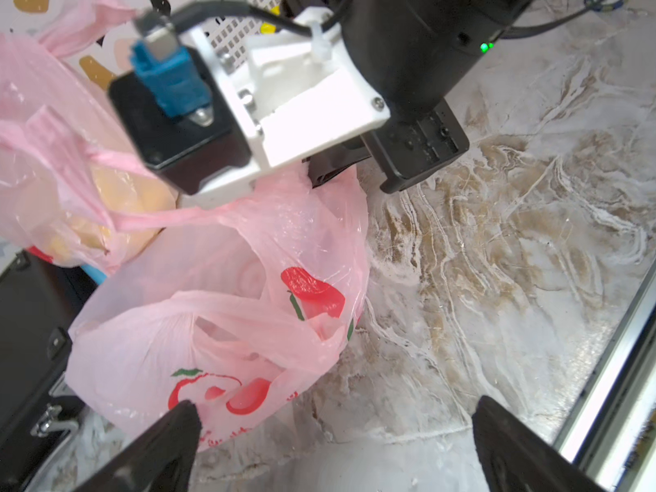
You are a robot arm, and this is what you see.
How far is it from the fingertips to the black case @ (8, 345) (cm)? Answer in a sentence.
The distance from the fingertips to the black case is 42.1 cm.
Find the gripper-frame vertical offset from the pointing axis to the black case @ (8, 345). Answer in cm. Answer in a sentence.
In the gripper's frame, the vertical correction needed to align with the black case @ (8, 345) is 13.2 cm down.
